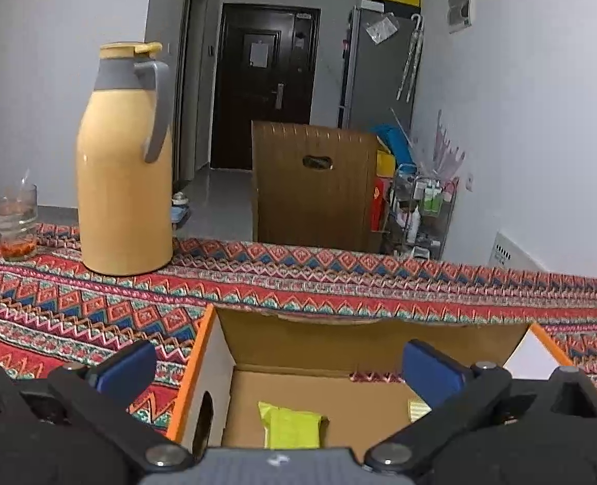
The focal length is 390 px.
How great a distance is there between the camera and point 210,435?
0.25m

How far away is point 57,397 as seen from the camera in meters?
0.07

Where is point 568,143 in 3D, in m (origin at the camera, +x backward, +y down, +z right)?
(-1.061, -0.342, 0.935)

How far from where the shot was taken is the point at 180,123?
3.53 metres

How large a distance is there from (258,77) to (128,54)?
14.652ft

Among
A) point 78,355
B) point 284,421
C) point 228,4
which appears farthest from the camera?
point 228,4

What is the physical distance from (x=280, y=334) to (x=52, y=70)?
9.881 feet

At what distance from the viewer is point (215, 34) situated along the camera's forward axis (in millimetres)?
4165

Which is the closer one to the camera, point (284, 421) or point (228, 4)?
point (284, 421)

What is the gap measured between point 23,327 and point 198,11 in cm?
403.7

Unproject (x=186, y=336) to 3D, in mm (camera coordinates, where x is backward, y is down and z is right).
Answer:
(-397, 102, -120)

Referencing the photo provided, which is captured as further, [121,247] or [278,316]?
[121,247]

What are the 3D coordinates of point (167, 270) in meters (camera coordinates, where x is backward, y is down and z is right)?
(-0.539, 0.040, -0.190)

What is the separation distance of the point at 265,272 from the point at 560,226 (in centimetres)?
110.1

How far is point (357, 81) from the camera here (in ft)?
9.29

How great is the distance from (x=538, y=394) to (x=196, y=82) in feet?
13.82

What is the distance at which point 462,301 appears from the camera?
0.55 metres

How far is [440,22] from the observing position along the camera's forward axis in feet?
7.41

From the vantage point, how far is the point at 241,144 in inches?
188.71

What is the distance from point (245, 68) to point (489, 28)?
11.400ft

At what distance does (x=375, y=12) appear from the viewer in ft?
8.64

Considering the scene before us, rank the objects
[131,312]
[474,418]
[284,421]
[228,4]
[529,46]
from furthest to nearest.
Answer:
1. [228,4]
2. [529,46]
3. [131,312]
4. [284,421]
5. [474,418]

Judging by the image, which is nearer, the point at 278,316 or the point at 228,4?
the point at 278,316
